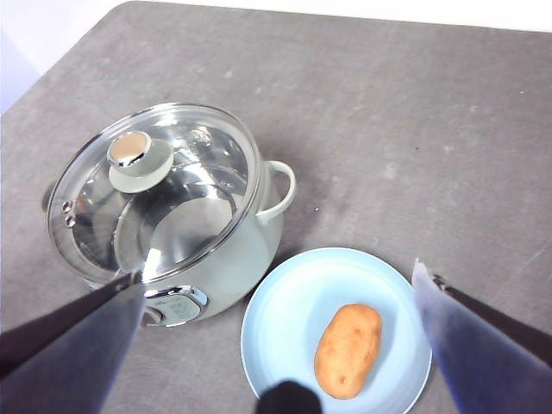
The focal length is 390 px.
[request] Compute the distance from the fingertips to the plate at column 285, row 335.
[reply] 32.9 centimeters
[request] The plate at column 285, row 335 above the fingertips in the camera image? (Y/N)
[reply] N
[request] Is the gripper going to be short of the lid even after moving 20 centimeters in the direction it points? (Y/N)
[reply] Y
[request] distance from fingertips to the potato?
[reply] 5.4 centimeters
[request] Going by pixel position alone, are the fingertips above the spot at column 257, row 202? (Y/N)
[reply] N
